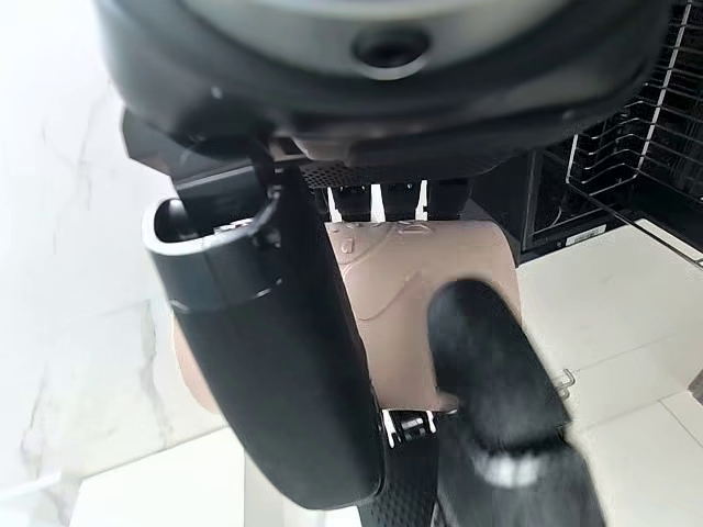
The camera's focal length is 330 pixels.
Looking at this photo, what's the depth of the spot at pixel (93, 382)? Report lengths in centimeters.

~81.2 cm.

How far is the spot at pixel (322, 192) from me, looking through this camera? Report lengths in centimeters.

~11.3 cm.

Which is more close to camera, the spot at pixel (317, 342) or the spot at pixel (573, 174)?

The spot at pixel (317, 342).

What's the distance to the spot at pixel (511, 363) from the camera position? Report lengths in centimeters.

~8.1 cm.

